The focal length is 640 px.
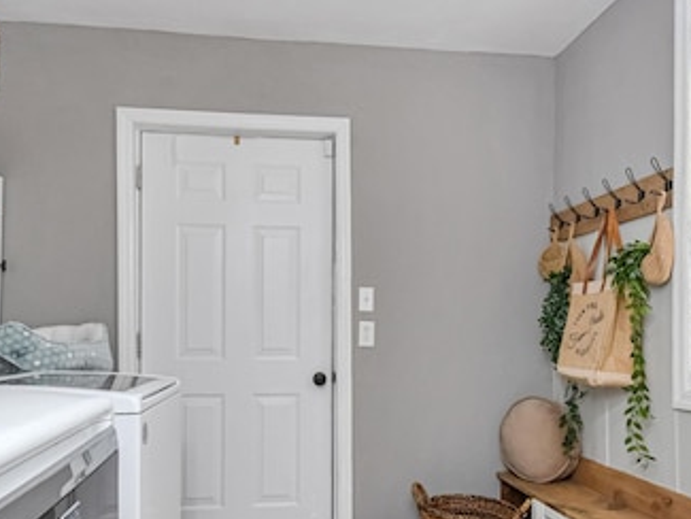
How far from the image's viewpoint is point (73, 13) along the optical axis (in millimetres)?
2801

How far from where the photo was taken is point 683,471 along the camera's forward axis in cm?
204

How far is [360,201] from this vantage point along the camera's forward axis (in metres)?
3.02

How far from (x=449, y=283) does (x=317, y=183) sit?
0.78 metres

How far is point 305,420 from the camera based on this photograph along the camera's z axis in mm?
2941

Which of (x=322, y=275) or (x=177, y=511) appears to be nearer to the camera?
(x=177, y=511)

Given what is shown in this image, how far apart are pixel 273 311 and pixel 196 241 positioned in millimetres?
471

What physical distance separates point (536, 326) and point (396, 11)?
1545 millimetres

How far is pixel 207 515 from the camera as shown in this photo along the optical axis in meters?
2.81

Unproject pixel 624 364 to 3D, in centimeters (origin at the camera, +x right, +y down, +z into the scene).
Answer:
(103, 39, 233)

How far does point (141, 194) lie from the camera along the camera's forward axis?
9.61ft

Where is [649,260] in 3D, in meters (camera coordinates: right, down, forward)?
(1.06, 0.01, 2.25)

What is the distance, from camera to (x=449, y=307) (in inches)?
119

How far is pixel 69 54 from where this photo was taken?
2877 mm

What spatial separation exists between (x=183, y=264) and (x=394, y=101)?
1.23m

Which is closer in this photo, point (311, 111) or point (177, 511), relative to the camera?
point (177, 511)

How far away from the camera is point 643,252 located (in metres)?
2.31

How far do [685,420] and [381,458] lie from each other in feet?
4.37

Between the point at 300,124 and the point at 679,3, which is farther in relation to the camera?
the point at 300,124

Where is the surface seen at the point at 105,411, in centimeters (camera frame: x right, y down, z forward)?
(-51, 32, 132)

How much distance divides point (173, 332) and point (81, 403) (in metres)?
1.68
